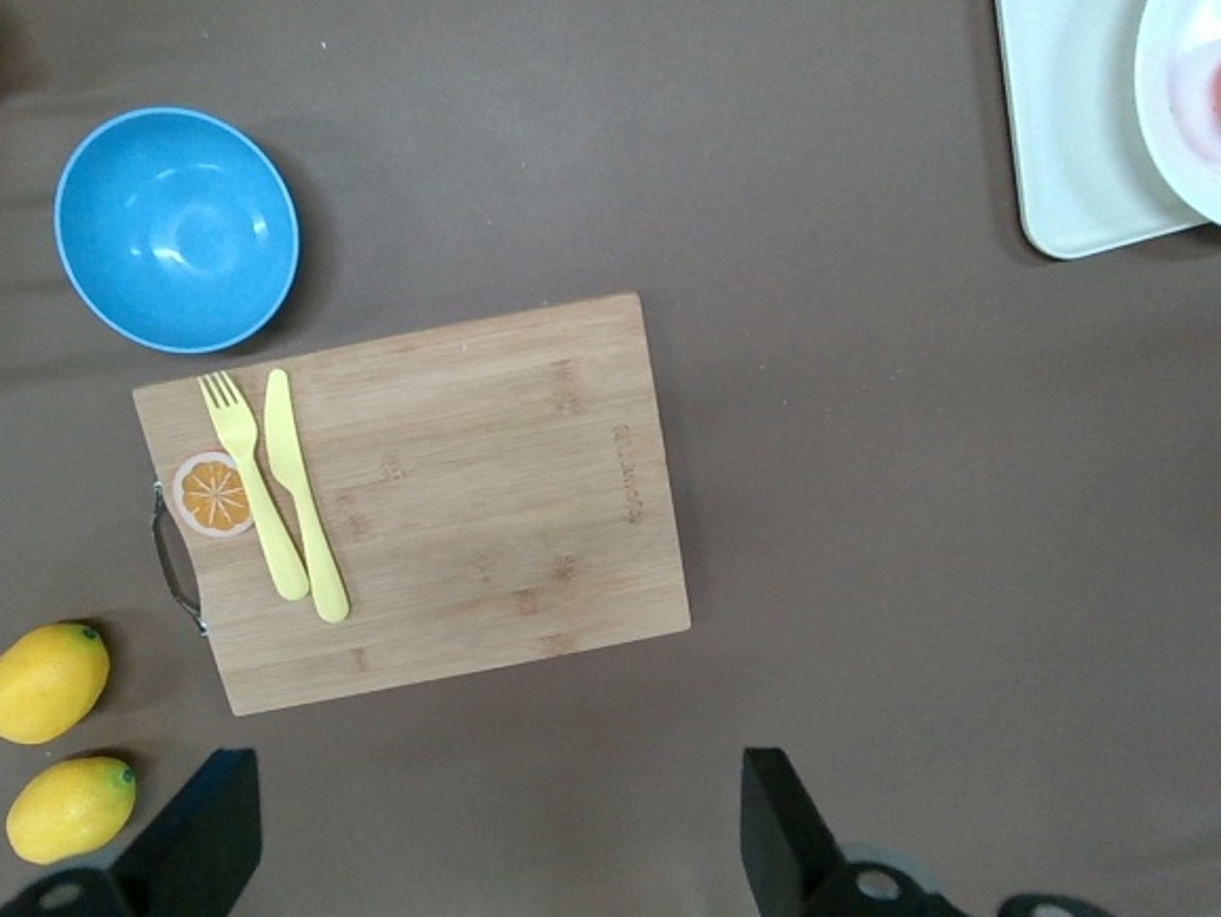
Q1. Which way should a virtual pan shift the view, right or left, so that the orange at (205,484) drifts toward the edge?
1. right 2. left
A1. 1. right

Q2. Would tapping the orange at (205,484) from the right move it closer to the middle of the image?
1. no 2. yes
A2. 1. no

